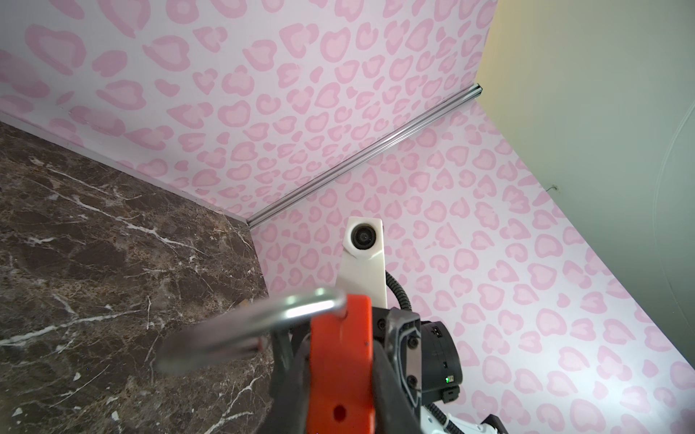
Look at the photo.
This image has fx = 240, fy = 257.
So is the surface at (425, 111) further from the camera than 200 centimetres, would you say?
no
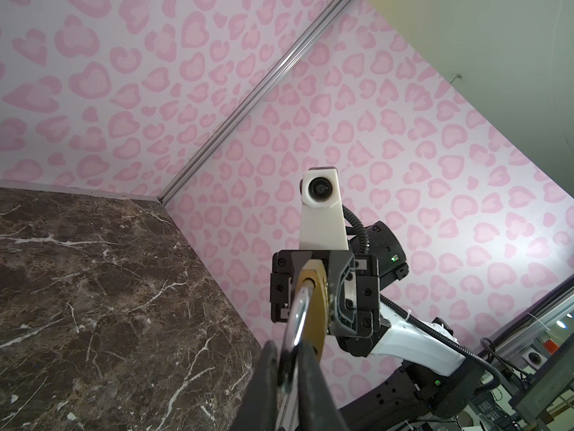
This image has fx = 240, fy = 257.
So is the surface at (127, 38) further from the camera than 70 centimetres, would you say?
no
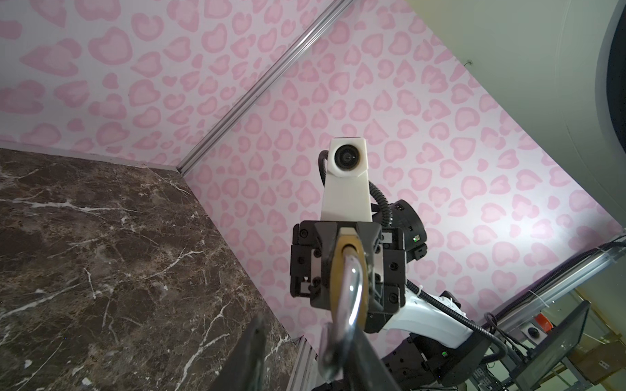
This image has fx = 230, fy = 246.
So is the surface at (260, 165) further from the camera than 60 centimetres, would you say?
yes
